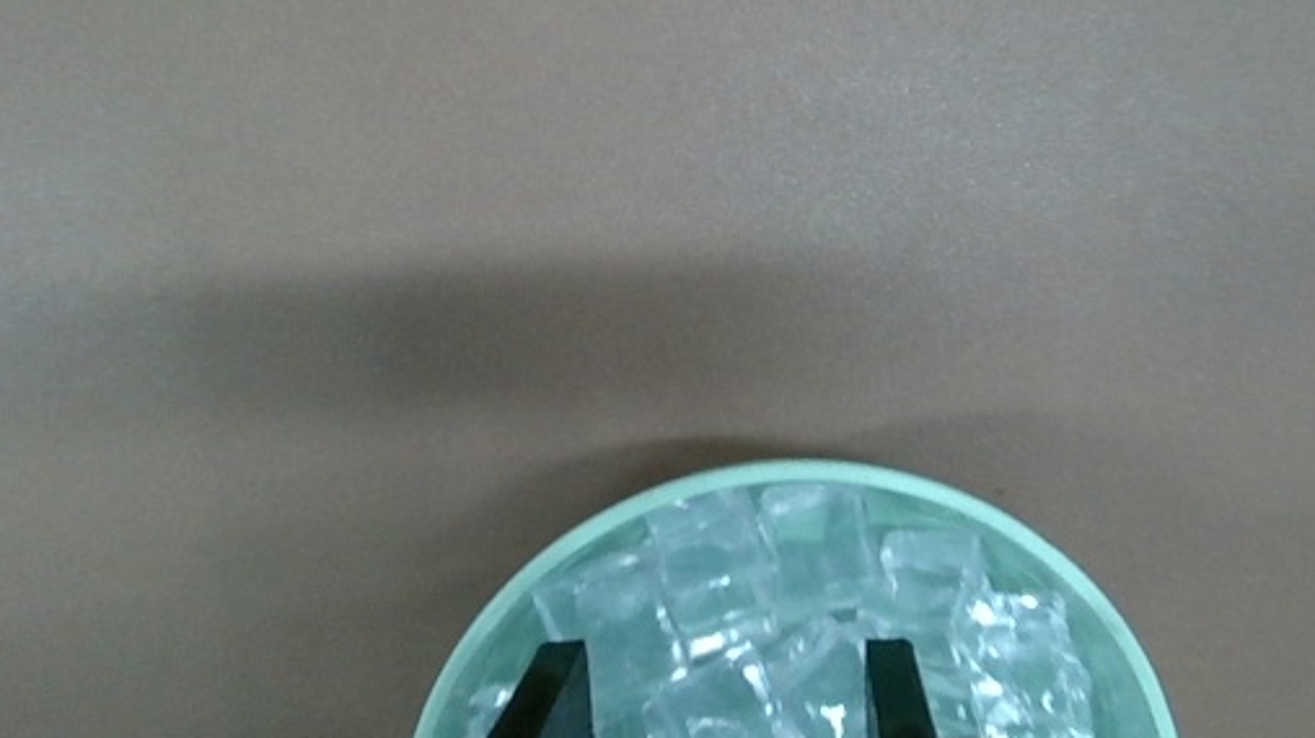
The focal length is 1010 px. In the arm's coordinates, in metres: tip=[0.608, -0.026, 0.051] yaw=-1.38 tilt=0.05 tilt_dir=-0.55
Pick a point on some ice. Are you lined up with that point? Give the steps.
Ice: pixel (718, 570)
Going straight down, the gripper lands at: (725, 665)
Error right in the picture ≈ -0.001 m
Error up in the picture ≈ 0.017 m
Picture right, in the arm's axes = (cos(yaw), sin(yaw)) = (cos(-1.38), sin(-1.38)) = (0.190, -0.982)
Picture up, in the arm's axes = (-sin(yaw), cos(yaw)) = (0.982, 0.190)
Move = error right × picture right + error up × picture up = -0.001 × (0.190, -0.982) + 0.017 × (0.982, 0.190) = (0.017, 0.004) m
Target = tip + move = (0.608, -0.026) + (0.017, 0.004) = (0.625, -0.022) m
Distance to move = √(0.017² + 0.004²) = 0.017 m
Lined up (within 0.02 m)? 0.017 < 0.02, so yes
